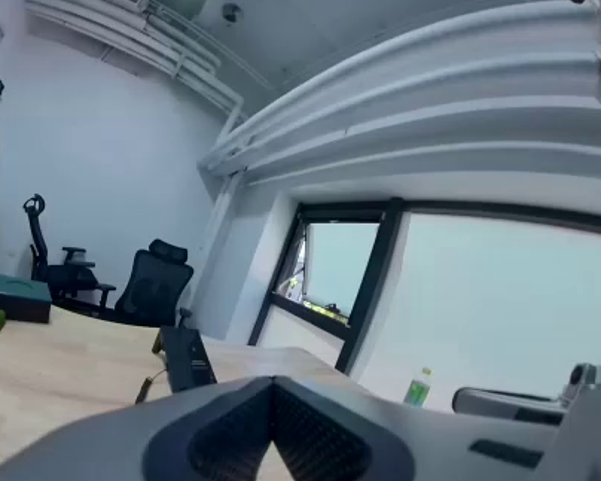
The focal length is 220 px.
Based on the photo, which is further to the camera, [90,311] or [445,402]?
[90,311]

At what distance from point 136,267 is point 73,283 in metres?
0.554

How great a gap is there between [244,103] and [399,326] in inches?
103.59

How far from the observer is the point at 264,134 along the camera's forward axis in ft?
5.680

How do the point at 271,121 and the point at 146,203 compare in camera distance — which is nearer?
the point at 271,121

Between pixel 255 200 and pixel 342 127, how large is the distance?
3.801 feet

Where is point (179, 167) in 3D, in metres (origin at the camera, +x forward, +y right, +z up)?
(2.188, -1.279, 0.821)

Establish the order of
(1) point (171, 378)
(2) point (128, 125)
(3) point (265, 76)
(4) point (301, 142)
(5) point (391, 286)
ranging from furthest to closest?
(3) point (265, 76), (2) point (128, 125), (4) point (301, 142), (5) point (391, 286), (1) point (171, 378)

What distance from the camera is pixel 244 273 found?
5.697ft

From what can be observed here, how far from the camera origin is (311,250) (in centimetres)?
198.2

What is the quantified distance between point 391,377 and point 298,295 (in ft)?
3.628

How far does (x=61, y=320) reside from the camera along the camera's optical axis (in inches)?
14.94

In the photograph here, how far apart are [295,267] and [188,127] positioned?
1938 mm

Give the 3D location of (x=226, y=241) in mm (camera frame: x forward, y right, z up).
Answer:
(2220, -749, -6)

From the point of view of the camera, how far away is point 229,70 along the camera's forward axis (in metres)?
2.220

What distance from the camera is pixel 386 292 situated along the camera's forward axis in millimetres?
1250

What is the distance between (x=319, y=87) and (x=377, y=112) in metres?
0.297

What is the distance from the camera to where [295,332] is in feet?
5.108

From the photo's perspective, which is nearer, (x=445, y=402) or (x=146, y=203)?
(x=445, y=402)

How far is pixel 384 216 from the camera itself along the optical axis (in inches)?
53.59

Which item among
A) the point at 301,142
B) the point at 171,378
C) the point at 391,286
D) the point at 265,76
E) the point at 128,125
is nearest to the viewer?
the point at 171,378

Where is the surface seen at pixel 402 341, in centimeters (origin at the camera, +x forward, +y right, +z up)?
(109.8, 55.9, -52.5)

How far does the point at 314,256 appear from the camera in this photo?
1.965m
